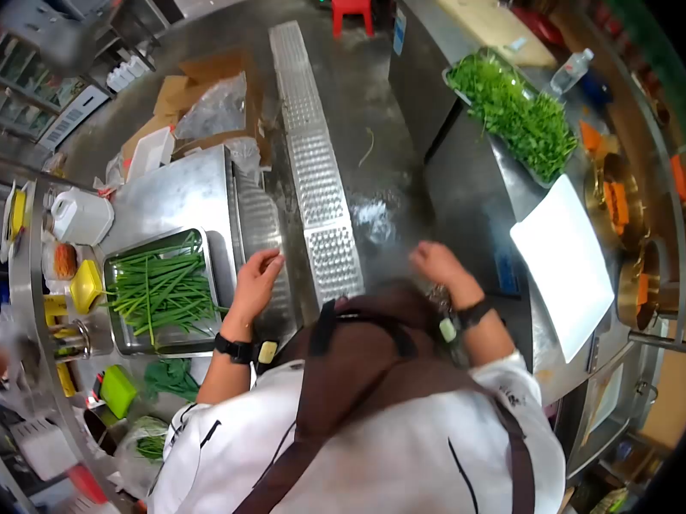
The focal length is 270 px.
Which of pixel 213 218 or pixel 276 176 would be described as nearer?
pixel 213 218

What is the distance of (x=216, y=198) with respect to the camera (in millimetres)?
566

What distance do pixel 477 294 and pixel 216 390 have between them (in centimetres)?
45.2

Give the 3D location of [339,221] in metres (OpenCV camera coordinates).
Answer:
(-0.020, -0.187, 1.381)

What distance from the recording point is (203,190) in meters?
0.570

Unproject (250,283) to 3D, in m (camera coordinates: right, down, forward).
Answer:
(-0.143, 0.042, 0.389)

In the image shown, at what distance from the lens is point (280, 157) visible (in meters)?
1.397

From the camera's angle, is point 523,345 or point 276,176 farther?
point 276,176

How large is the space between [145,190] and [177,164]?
4.81 inches

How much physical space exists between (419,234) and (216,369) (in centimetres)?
127.7

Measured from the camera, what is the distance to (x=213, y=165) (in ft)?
1.926

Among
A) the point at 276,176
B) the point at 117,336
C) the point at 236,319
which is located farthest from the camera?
the point at 276,176

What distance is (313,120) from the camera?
1.426 meters

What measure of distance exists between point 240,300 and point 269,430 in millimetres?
229

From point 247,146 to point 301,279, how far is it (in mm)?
694

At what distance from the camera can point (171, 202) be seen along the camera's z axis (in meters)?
0.564

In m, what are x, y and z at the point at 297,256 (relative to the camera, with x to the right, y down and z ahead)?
(-0.232, 0.000, 1.340)

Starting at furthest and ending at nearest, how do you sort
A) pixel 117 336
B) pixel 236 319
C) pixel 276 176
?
pixel 276 176 > pixel 117 336 > pixel 236 319

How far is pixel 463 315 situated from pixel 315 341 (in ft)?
0.835

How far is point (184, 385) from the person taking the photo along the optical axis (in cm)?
52.4

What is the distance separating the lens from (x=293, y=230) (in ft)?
4.456

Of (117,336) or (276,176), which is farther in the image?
(276,176)

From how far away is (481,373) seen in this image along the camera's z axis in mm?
323
